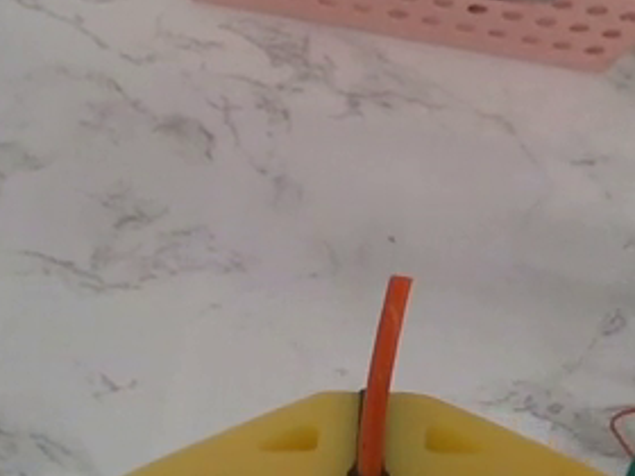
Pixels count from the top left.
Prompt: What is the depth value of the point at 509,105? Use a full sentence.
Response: Looking through the camera, the point at 509,105 is about 15.0 inches away.

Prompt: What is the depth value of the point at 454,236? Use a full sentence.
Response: Looking through the camera, the point at 454,236 is about 14.1 inches away.

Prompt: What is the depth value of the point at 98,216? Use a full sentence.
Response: Looking through the camera, the point at 98,216 is about 13.3 inches away.

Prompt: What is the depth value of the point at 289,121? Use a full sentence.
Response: Looking through the camera, the point at 289,121 is about 14.3 inches away.

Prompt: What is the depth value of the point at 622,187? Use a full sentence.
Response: Looking through the camera, the point at 622,187 is about 14.9 inches away.

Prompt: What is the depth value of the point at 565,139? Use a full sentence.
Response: Looking through the camera, the point at 565,139 is about 15.0 inches away.

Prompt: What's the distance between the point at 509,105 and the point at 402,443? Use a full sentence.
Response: distance from the point at 509,105 to the point at 402,443 is roughly 12.6 inches

